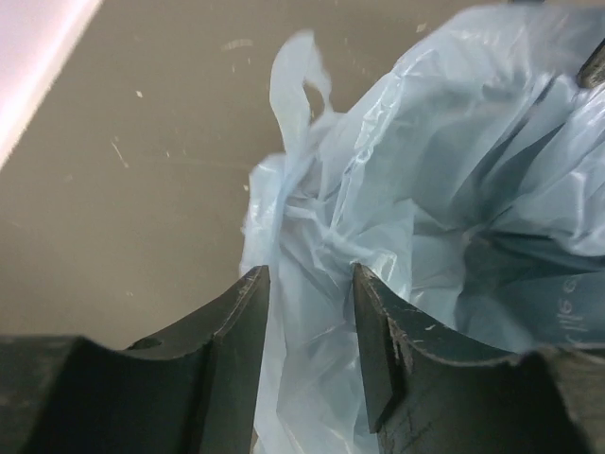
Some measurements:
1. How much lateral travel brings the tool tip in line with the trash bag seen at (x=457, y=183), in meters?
right: 0.089 meters
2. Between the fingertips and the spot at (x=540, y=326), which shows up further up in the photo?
the fingertips
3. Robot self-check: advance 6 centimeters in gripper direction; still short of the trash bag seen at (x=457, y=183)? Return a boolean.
true
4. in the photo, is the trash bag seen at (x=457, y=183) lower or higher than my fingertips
higher
